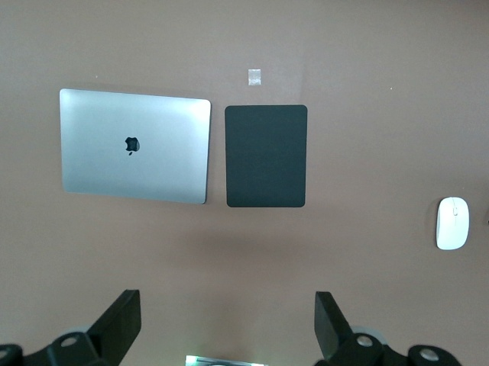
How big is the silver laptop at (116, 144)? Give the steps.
Physical size ≈ 30.5 cm
Edges: (61, 140), (208, 152)
Apparent size = √((208 - 61)² + (152 - 140)²) = 147 px
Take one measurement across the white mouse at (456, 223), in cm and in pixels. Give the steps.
Physical size ≈ 6.2 cm
Edges: (437, 223), (468, 223)
Apparent size = 468 - 437 = 31 px
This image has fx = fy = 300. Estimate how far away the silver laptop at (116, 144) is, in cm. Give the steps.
Distance from the camera = focal length · physical size / apparent size = 300 · 30.5 / 147 = 62.2 cm
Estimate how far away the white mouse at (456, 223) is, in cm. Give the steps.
Distance from the camera = focal length · physical size / apparent size = 300 · 6.2 / 31 = 60.0 cm
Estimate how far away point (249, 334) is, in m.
0.680
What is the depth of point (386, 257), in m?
0.633
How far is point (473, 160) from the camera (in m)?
0.588
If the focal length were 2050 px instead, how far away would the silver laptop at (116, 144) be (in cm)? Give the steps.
Distance from the camera = focal length · physical size / apparent size = 2050 · 30.5 / 147 = 425.3 cm
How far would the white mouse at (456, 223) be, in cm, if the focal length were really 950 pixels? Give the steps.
Distance from the camera = focal length · physical size / apparent size = 950 · 6.2 / 31 = 190.0 cm
